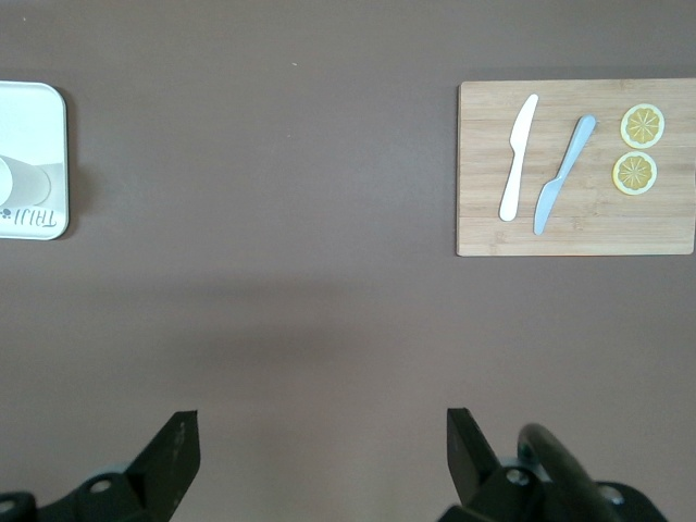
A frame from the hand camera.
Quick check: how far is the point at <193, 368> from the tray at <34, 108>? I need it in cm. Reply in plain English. Around 43.5 cm.
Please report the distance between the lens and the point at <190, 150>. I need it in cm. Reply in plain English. It's roughly 59.9 cm from the lens.
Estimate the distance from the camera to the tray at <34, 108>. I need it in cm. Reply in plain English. It's 59.2 cm away.
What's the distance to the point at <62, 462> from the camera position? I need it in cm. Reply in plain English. 65.2 cm or so.
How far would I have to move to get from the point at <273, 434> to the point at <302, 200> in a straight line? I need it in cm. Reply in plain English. That's roughly 35.7 cm.
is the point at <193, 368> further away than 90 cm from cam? no
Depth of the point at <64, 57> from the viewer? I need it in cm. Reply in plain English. Approximately 58.9 cm.
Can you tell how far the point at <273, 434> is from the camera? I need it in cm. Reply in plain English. Depth: 64.0 cm.
